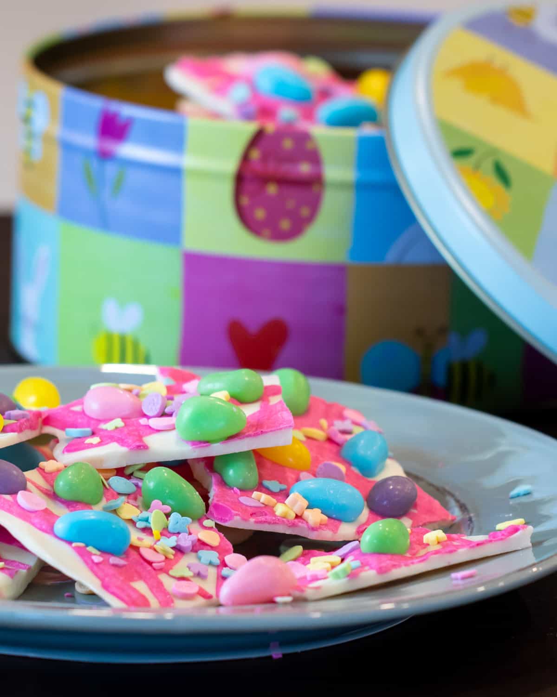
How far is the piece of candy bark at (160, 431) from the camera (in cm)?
57.9
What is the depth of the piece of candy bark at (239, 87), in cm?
84.4
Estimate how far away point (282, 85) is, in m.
0.843
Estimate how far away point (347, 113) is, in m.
0.803
